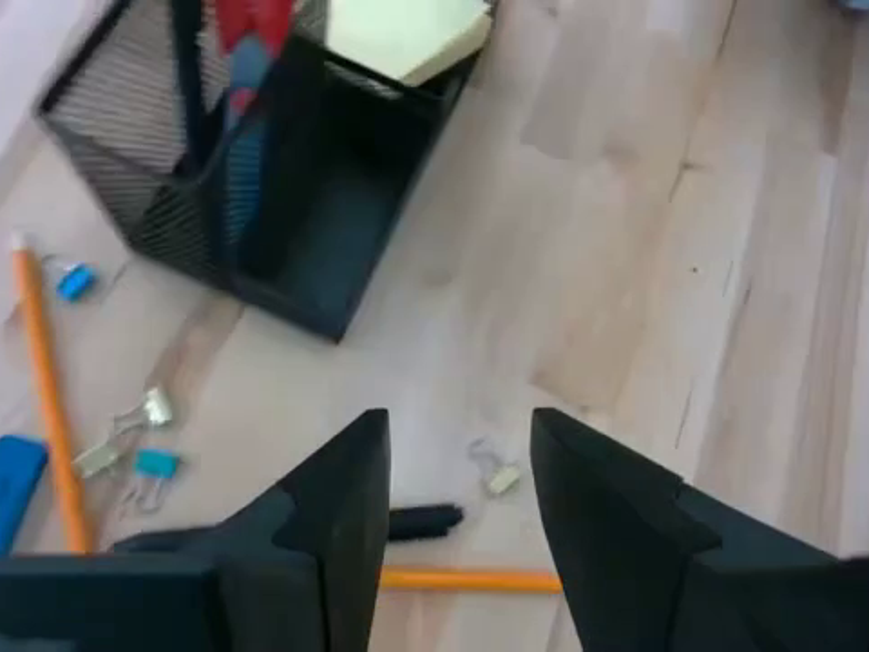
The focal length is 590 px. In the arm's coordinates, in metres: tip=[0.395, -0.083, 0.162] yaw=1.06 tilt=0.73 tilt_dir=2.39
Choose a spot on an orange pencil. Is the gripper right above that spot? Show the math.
Orange pencil: at (49, 393)
Where the gripper would land: (358, 500)
Gap right in the picture ≈ -0.129 m
Gap up in the picture ≈ 0.039 m
Picture right, in the arm's axes = (cos(yaw), sin(yaw)) = (cos(1.06), sin(1.06)) = (0.489, 0.872)
Picture up, in the arm's axes = (-sin(yaw), cos(yaw)) = (-0.872, 0.489)
Move = gap right × picture right + gap up × picture up = -0.129 × (0.489, 0.872) + 0.039 × (-0.872, 0.489) = (-0.097, -0.093) m
Goal = tip + move = (0.395, -0.083) + (-0.097, -0.093) = (0.298, -0.176) m
Distance to move = √((-0.097)² + (-0.093)²) = 0.134 m
Lined up (within 0.02 m)? 0.134 ≥ 0.02, so no
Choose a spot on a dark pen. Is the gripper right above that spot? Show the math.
Dark pen: at (422, 522)
Where the gripper would land: (358, 500)
Gap right in the picture ≈ 0.026 m
Gap up in the picture ≈ -0.010 m
Picture right, in the arm's axes = (cos(yaw), sin(yaw)) = (cos(1.06), sin(1.06)) = (0.489, 0.872)
Picture up, in the arm's axes = (-sin(yaw), cos(yaw)) = (-0.872, 0.489)
Move = gap right × picture right + gap up × picture up = 0.026 × (0.489, 0.872) + (-0.010) × (-0.872, 0.489) = (0.021, 0.018) m
Goal = tip + move = (0.395, -0.083) + (0.021, 0.018) = (0.416, -0.065) m
Distance to move = √(0.021² + 0.018²) = 0.028 m
Lined up (within 0.02 m)? 0.028 ≥ 0.02, so no
